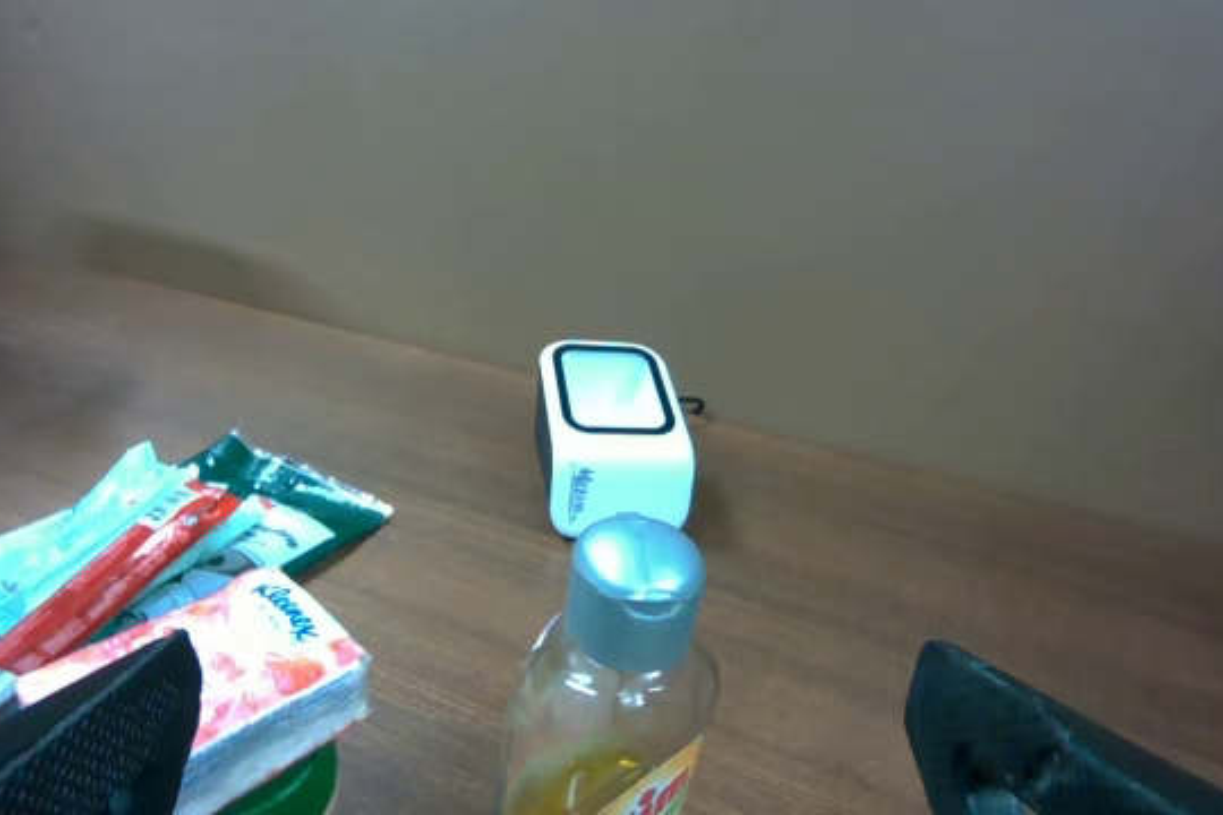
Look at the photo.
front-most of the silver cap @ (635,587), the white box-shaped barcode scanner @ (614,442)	The silver cap
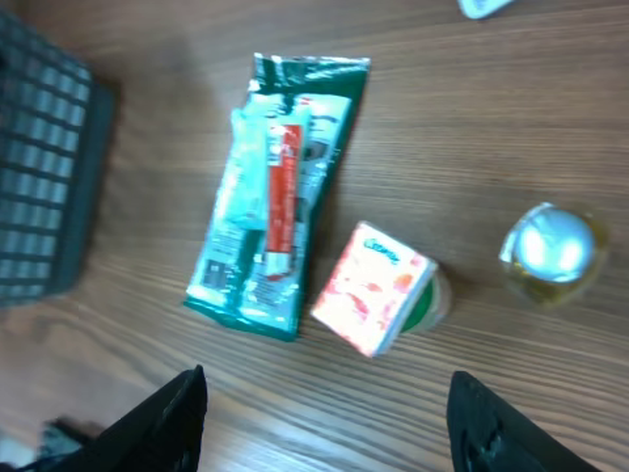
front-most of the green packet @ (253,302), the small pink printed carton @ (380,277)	The small pink printed carton
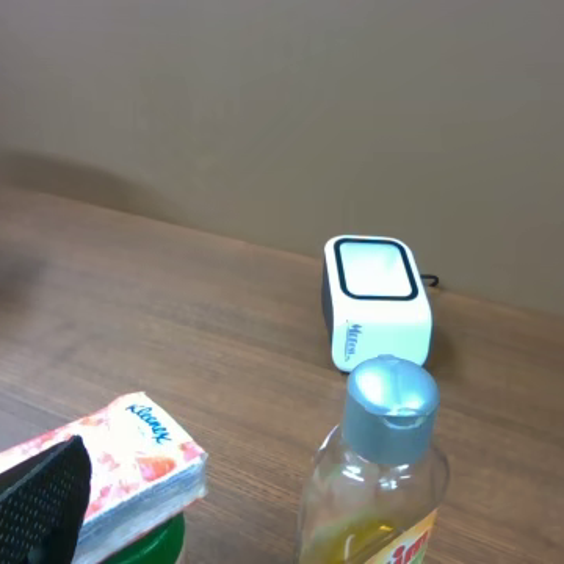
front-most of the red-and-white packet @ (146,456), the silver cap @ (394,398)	The silver cap
